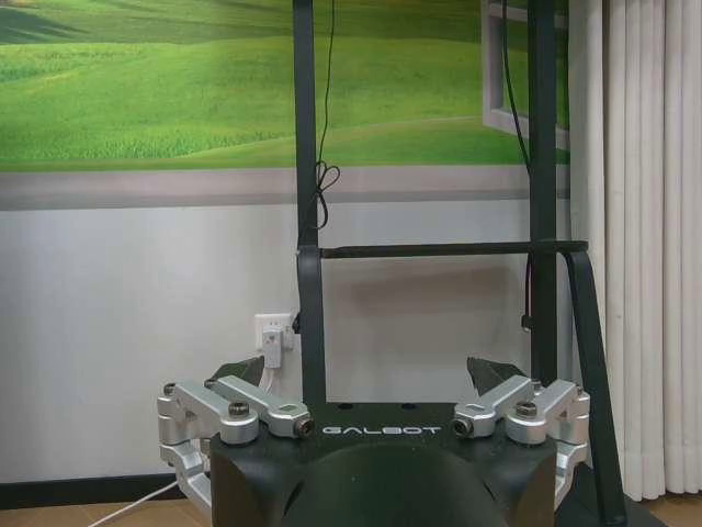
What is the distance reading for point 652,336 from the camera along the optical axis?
0.94 m

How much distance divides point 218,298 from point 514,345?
73.4 cm

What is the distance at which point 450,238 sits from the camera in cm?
104.0

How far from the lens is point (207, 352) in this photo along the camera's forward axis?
101.1 centimetres

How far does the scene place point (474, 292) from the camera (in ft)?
3.46

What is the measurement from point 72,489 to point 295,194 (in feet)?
2.83

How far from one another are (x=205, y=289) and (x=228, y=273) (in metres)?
0.07

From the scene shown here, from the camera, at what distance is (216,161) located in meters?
0.99

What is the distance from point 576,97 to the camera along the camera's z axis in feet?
3.20

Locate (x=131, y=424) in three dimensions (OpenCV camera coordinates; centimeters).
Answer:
(-50.6, 37.1, 100.5)

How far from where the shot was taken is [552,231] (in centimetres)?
93.6

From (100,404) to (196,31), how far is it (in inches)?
35.17

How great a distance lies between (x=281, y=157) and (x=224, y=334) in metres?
0.44

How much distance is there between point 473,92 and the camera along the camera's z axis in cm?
102.9

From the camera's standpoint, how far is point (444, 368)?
1058 mm

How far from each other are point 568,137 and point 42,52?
4.058 ft

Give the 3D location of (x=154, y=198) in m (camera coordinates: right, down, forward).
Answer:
(-0.441, -0.159, 0.985)

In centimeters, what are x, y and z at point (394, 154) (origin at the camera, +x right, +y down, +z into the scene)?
(11.5, -26.8, 102.1)
